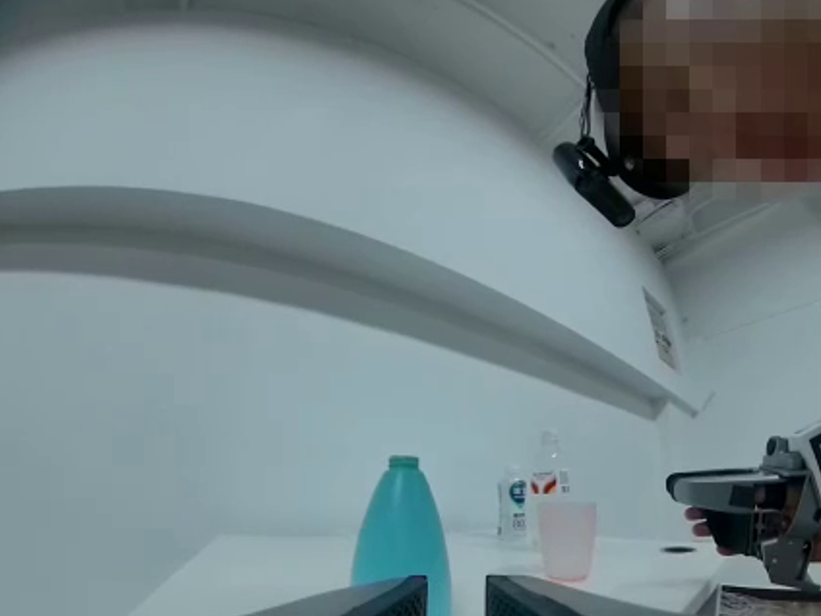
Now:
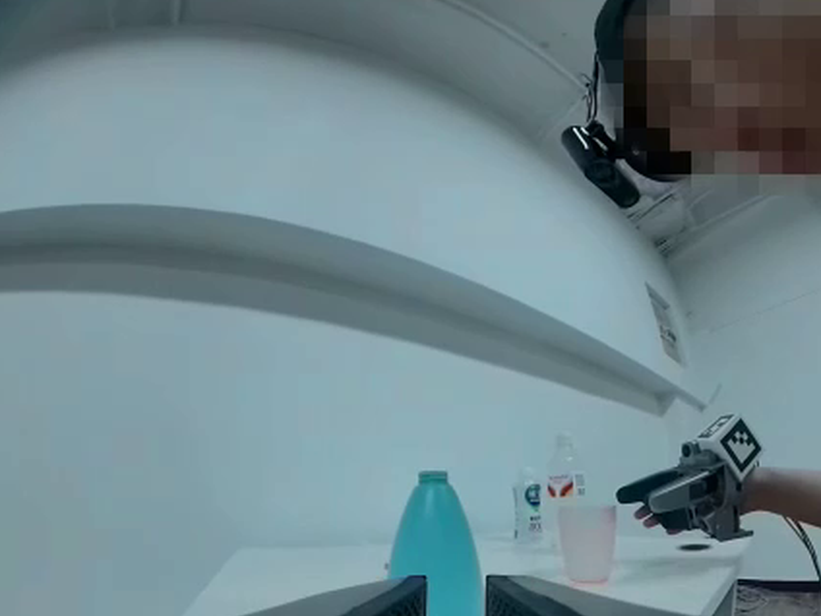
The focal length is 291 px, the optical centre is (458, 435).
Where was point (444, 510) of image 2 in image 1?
[413, 497]
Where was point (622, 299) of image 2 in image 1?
[618, 302]
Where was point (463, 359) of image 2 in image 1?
[455, 354]
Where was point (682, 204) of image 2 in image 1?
[682, 210]
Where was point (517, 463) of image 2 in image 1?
[503, 460]
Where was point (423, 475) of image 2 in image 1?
[393, 460]
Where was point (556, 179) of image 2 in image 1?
[558, 179]
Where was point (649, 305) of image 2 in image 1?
[645, 309]
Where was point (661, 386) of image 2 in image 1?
[654, 391]
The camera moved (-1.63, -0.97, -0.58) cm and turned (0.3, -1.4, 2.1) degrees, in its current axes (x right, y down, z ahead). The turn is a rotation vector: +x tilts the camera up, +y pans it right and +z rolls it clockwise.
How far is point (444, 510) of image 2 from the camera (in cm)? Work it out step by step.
Match in image 1: (413, 497)
Lens distortion: small
Corrected for the turn = (413, 497) rotated by (-0.3, 1.4, -2.1) degrees = (423, 500)
Disparity in x = 423 − 444 = -21 px
Pixels from centre = 423 − 458 = -35 px
Depth = (focal length × move right − pixels from centre × move ahead) ÷ disparity = (291 × (-1.63) − (-35) × (-0.58)) ÷ (-21) = (-474.33 − 20.3) ÷ (-21) = -494.63 ÷ (-21) = 23.6 cm
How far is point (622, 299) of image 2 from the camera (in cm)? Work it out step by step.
Match in image 1: (618, 302)
Lens distortion: too large to triangulate
Depth by eye ≈ 146.9 cm
